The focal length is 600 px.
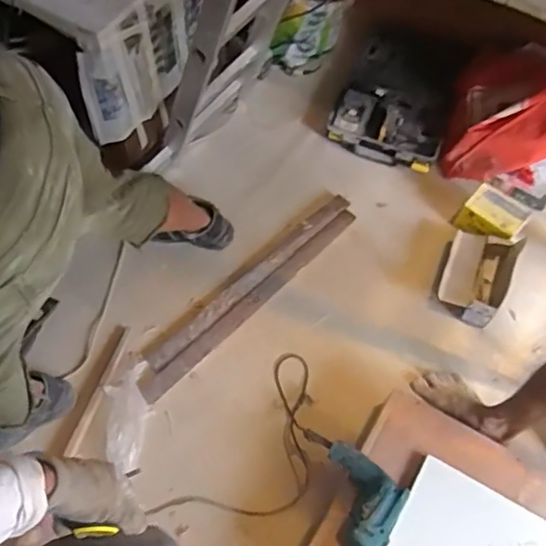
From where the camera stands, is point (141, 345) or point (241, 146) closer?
point (141, 345)

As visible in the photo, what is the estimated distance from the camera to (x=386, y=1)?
1.911 meters

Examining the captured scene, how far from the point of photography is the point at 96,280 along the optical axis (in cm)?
156.9

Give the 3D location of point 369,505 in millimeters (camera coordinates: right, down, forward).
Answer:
(190, 460, 1169)

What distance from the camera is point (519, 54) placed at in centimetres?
175.2

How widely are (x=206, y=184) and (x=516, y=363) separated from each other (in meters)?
0.965

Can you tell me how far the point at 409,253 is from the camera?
5.316ft

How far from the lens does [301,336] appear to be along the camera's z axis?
60.17 inches

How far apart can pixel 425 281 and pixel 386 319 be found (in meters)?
0.147

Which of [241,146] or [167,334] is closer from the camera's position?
[167,334]

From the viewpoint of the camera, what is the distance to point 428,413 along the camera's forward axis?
1.336m

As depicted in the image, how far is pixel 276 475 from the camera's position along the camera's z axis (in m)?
1.361

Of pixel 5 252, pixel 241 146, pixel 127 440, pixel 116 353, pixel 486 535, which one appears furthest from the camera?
pixel 241 146

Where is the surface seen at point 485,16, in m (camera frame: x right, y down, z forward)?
(0.622, -0.752, 1.838)

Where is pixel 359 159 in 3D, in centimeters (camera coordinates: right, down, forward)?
(24.7, -32.4, 176.4)

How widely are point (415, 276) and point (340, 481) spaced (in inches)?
22.93

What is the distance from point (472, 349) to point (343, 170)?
0.617 meters

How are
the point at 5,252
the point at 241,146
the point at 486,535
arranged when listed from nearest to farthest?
the point at 5,252, the point at 486,535, the point at 241,146

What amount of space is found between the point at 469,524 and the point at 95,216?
38.19 inches

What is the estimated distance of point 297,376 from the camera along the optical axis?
58.33 inches

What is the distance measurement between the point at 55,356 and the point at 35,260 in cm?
81.8

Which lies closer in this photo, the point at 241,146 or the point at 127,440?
the point at 127,440

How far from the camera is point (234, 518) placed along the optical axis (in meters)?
1.319
